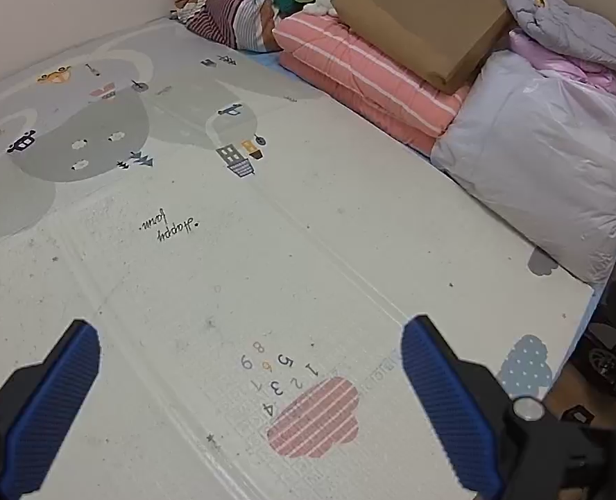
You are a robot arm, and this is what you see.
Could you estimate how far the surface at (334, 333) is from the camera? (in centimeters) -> 71.0 centimeters.
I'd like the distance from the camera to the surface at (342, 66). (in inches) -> 40.3 inches.
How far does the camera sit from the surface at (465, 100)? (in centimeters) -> 89.8 centimeters.
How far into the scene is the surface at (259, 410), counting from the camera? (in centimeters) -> 61.5 centimeters.
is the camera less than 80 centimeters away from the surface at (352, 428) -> Yes.
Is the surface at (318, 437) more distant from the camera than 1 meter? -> No.
